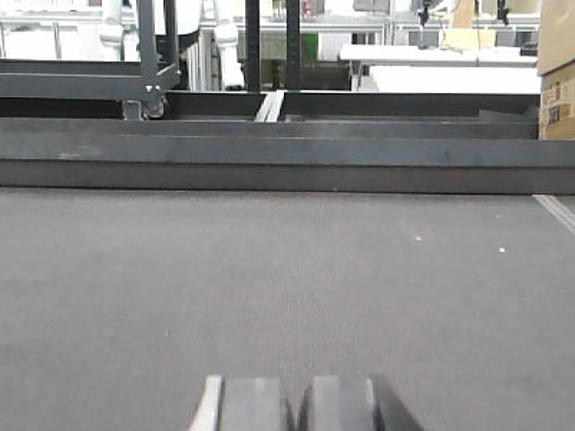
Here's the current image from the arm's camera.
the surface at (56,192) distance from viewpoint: 993mm
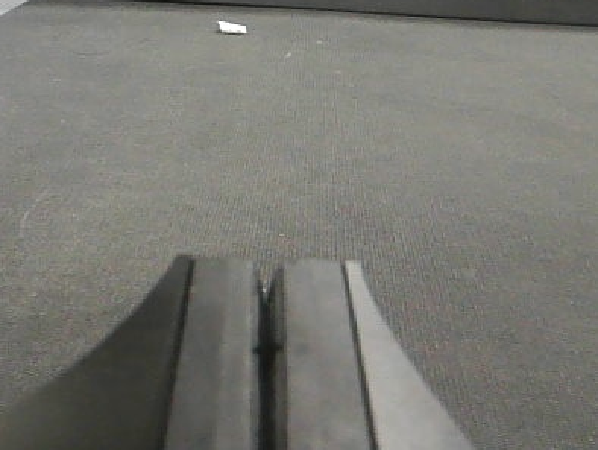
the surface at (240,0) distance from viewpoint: 945mm
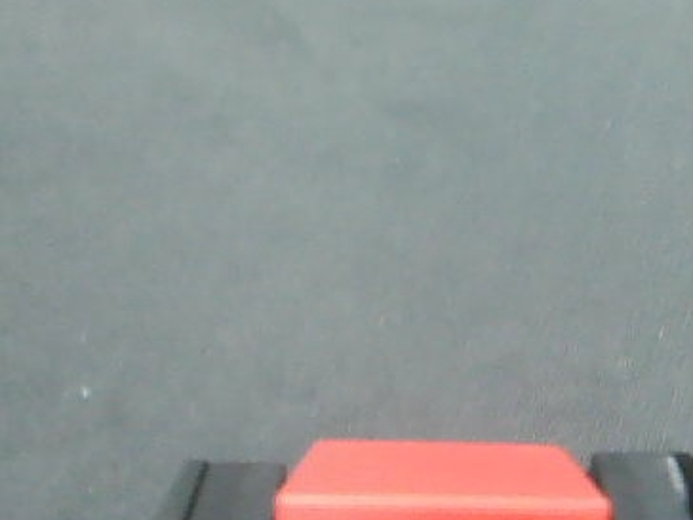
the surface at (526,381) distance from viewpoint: 439mm
